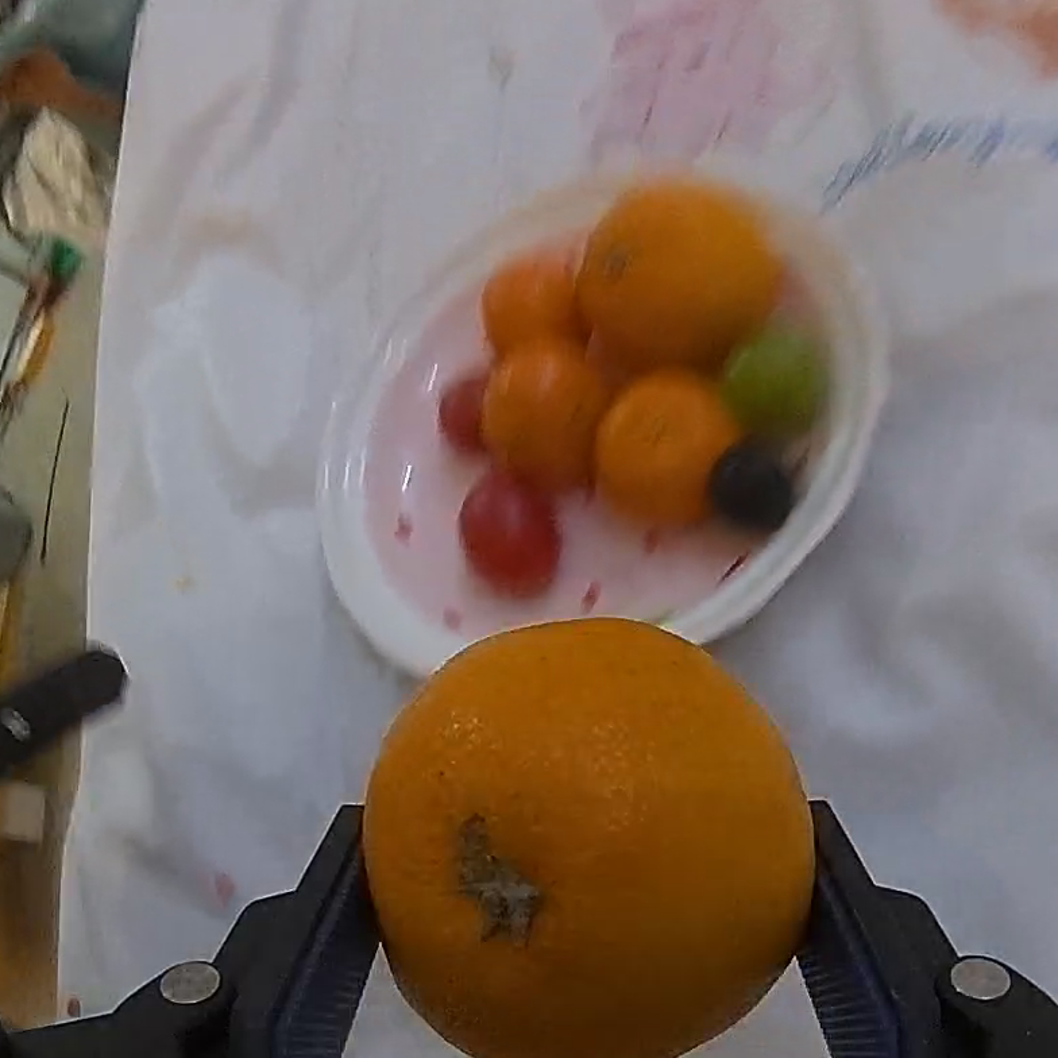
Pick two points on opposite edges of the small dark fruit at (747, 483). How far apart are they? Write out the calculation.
Actual span: about 2.4 cm
Edges: (714, 467), (792, 506)
Span in pixels = sqrt((792 - 714)^2 + (506 - 467)^2) = 87 px
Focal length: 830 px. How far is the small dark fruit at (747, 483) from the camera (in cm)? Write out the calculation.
Distance = focal length * actual span / span in pixels = 830 * 2.4 / 87 = 22.9 cm
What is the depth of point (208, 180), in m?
0.407
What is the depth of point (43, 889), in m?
1.223
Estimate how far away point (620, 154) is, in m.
0.307
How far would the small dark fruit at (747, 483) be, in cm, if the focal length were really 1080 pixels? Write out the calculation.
Distance = focal length * actual span / span in pixels = 1080 * 2.4 / 87 = 29.8 cm
